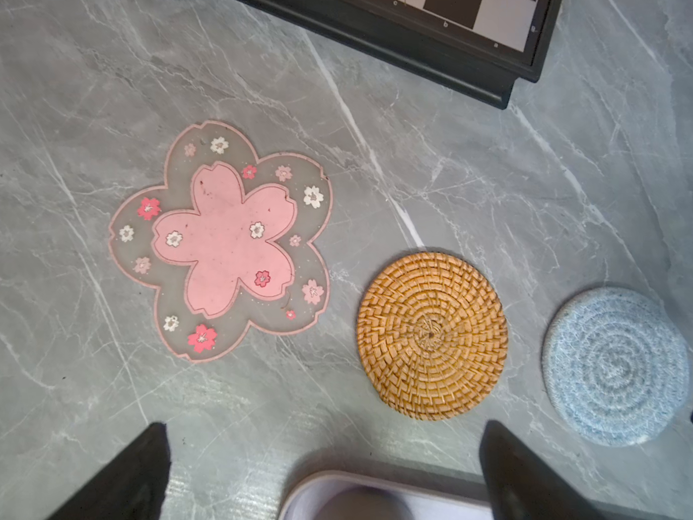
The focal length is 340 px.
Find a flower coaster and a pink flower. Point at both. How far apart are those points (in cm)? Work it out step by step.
Flower coaster: pixel (212, 236), depth ≈ 23.6 cm
Pink flower: pixel (202, 339), depth ≈ 22.9 cm
Offset in the image plane ≈ 6.5 cm
Depth offset = 23.6 − 22.9 = 0.7 cm
Distance = √(offset in the image plane² + depth offset²) = √(6.5² + 0.7²) = 6.5 cm
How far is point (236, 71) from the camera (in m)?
0.248
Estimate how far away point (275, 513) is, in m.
0.225
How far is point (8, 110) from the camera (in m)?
0.235
